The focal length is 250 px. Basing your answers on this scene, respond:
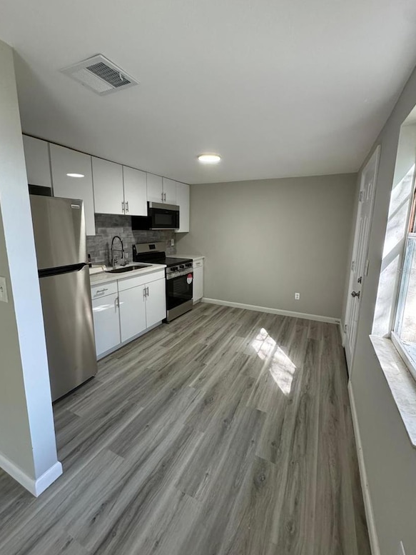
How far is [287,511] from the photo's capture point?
4.66 feet

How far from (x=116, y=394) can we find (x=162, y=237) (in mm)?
2984

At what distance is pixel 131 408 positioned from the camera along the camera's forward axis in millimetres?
2164

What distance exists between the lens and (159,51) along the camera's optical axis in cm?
113

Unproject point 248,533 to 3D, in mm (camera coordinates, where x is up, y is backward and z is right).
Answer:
(-1309, -1320, 207)

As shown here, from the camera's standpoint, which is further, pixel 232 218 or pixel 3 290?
pixel 232 218

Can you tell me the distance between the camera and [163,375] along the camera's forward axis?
264 centimetres

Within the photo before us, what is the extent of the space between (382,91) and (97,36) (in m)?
1.58

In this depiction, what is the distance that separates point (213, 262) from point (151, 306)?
5.70 feet

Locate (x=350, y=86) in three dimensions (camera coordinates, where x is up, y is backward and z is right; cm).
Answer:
(111, -142, 83)

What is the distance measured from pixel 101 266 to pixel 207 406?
2205 millimetres

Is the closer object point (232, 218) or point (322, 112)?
point (322, 112)

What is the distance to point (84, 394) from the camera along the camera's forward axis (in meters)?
2.33

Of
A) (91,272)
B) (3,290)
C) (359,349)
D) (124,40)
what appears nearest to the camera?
(124,40)

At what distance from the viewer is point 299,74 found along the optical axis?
131 cm

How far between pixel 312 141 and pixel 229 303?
3149 millimetres

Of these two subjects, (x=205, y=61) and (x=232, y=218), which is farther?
(x=232, y=218)

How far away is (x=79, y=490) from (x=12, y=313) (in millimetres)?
1132

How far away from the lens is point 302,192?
3.97 meters

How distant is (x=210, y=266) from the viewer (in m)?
4.90

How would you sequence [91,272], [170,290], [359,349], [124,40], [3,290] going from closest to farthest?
[124,40] → [3,290] → [359,349] → [91,272] → [170,290]

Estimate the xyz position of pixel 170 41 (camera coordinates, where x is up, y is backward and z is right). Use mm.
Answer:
(1048, -1065, -165)

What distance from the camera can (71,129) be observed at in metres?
2.06
